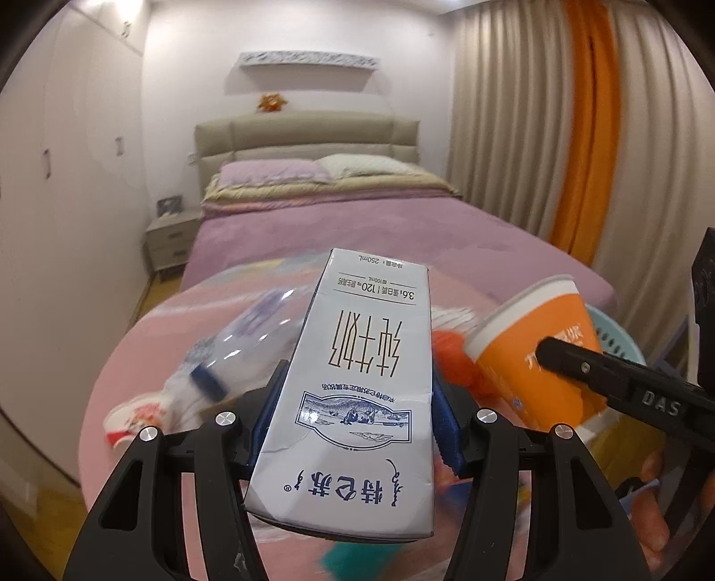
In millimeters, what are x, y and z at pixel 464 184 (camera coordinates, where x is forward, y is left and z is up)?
(2334, -1016, 1051)

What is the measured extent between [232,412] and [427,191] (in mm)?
1959

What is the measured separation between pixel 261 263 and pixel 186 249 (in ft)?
5.446

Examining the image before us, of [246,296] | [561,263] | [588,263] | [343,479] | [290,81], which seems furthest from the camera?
[290,81]

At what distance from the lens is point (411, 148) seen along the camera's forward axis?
7.159ft

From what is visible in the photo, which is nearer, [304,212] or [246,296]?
[246,296]

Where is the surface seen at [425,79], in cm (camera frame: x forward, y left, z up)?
(197.5, -65.0, 206.7)

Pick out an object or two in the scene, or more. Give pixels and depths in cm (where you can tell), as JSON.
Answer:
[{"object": "cup", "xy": [532, 344], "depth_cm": 12.2}, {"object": "white milk carton", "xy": [358, 385], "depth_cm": 8.1}, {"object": "orange scrap", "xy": [452, 353]}, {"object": "round pink table", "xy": [148, 358], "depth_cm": 27.4}, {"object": "clear plastic bottle", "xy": [241, 349]}]

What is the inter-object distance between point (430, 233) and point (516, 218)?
1194 mm

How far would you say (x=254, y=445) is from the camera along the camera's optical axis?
6.6 centimetres

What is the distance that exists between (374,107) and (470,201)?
122.6cm

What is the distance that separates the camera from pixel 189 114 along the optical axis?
146.9 centimetres

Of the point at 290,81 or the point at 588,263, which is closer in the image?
the point at 588,263

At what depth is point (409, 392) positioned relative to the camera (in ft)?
0.270

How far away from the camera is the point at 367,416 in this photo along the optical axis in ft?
0.245

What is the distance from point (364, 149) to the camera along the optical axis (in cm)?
200.4

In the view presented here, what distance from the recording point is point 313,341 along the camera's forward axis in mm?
91

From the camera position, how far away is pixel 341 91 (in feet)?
6.025
